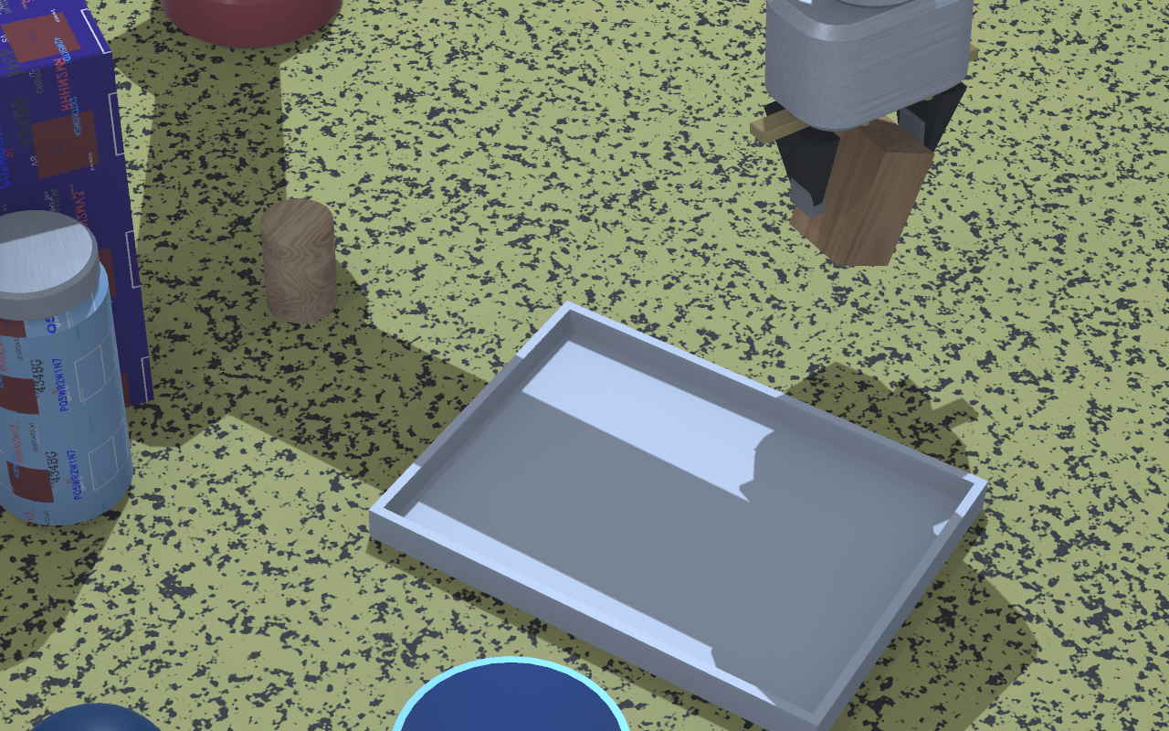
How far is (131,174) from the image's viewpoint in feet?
4.14

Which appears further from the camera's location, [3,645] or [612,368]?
[612,368]

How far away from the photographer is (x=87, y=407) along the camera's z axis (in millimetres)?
1040

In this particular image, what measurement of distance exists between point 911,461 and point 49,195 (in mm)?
392

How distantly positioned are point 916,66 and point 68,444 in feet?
1.28

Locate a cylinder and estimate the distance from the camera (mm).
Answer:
(299,260), 1159 mm

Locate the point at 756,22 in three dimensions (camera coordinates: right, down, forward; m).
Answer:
(0.095, -0.189, 1.377)

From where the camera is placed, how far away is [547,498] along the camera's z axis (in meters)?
1.10

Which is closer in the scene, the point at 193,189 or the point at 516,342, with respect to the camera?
the point at 516,342

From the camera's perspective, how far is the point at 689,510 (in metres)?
1.10

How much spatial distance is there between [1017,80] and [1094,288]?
169 mm

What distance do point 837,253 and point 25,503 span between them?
0.37 m

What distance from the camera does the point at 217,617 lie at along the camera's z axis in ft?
3.44

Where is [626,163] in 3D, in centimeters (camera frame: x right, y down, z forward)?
(2.1, -10.4, 128.2)

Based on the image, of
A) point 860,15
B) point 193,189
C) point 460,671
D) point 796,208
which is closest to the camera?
point 460,671

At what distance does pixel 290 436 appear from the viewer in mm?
1130

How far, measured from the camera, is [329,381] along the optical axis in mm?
1157

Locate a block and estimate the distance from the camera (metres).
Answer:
(868, 195), 1.099 metres

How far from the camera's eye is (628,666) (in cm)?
103.7
